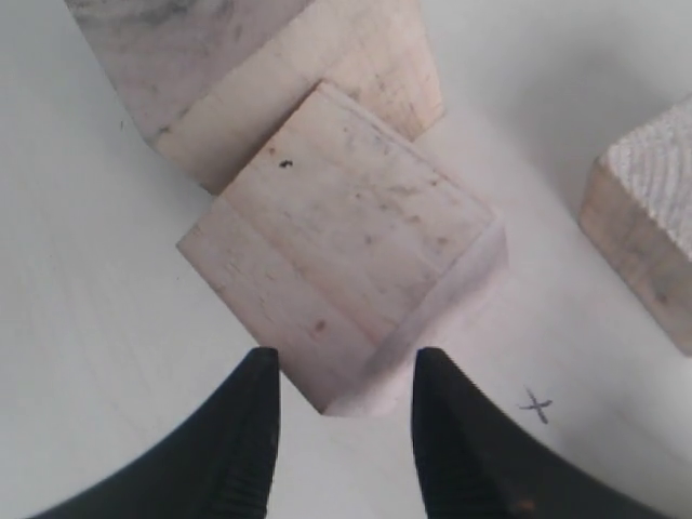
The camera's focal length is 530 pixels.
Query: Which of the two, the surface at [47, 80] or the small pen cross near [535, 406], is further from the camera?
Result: the surface at [47, 80]
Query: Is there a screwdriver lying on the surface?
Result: No, there's no screwdriver in view.
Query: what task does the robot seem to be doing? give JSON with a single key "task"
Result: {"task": "apparently picking up or placing a wooden block with the gripper"}
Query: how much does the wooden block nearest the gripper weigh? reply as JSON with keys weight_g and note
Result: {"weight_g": null, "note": "can't tell the weight from a photo"}
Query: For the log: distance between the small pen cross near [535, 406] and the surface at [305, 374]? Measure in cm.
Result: 7.8 centimeters
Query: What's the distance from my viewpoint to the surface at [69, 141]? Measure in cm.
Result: 25.8 centimeters
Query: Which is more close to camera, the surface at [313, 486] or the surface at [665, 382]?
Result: the surface at [665, 382]
